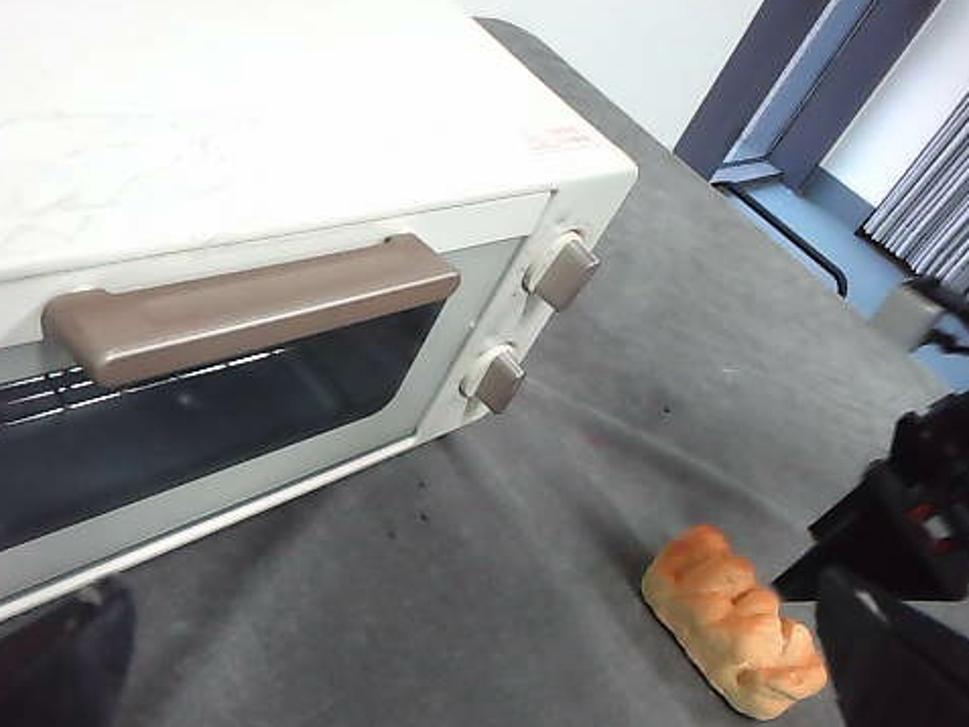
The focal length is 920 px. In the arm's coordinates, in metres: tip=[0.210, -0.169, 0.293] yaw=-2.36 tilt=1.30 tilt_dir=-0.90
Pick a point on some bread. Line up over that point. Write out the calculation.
Bread: at (734, 622)
Going straight down, the gripper lands: below the image
Offset right in the image ~ 0.227 m
Offset up in the image ~ 0.224 m
Image right, in the arm's axes = (cos(yaw), sin(yaw)) = (cos(-2.36), sin(-2.36)) = (-0.710, -0.704)
Image up, in the arm's axes = (-sin(yaw), cos(yaw)) = (0.704, -0.710)
Move = offset right * image right + offset up * image up = 0.227 * (-0.710, -0.704) + 0.224 * (0.704, -0.710) = (-0.003, -0.319) m
Target = tip + move = (0.210, -0.169) + (-0.003, -0.319) = (0.207, -0.488) m
Distance to move = sqrt((-0.003)**2 + (-0.319)**2) = 0.319 m
Lined up to begin with (within 0.02 m)? 0.319 >= 0.02, so no
